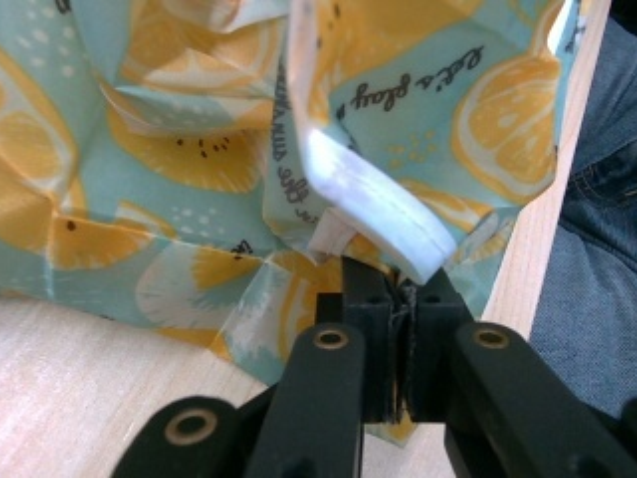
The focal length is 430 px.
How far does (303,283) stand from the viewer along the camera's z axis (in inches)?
4.36

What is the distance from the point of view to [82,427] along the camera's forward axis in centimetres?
11.3

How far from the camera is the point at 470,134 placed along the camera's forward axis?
0.104m

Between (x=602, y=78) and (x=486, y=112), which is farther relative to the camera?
(x=602, y=78)

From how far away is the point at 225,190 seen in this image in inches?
4.45

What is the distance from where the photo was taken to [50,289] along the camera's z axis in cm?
12.0

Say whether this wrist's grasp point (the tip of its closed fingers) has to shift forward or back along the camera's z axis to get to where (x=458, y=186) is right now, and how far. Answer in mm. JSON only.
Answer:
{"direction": "back", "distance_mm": 20}

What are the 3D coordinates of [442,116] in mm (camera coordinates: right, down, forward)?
(30, -30, 103)

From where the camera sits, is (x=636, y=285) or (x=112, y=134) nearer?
(x=112, y=134)

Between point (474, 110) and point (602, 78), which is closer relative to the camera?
point (474, 110)

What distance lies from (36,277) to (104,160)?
0.040 m

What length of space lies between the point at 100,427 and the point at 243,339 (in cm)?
4.4

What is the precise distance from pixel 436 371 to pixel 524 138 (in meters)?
0.060

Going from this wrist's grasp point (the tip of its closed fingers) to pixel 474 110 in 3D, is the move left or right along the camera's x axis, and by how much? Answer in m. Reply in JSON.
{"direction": "right", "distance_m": 0.020}

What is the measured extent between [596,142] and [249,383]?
0.994 ft

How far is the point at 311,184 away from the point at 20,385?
3.66 inches

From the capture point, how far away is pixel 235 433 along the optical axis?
0.056 meters

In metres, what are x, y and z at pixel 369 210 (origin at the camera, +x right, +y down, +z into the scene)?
(0.010, -0.005, 0.081)

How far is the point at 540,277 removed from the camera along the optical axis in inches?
6.46

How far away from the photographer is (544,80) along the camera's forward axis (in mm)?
95

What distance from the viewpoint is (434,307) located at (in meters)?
0.077

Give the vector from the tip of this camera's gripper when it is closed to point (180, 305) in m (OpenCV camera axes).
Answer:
(-0.056, 0.011, 0.010)

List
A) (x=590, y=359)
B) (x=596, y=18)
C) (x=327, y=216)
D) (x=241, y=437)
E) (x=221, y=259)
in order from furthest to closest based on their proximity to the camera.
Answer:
(x=596, y=18), (x=590, y=359), (x=221, y=259), (x=327, y=216), (x=241, y=437)

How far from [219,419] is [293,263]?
5.7 centimetres

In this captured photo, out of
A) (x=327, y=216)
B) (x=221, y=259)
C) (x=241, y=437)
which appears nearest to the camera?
(x=241, y=437)

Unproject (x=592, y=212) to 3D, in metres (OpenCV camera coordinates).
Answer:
(0.174, -0.017, 0.262)

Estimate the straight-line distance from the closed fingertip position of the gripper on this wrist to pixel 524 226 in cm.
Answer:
9.0
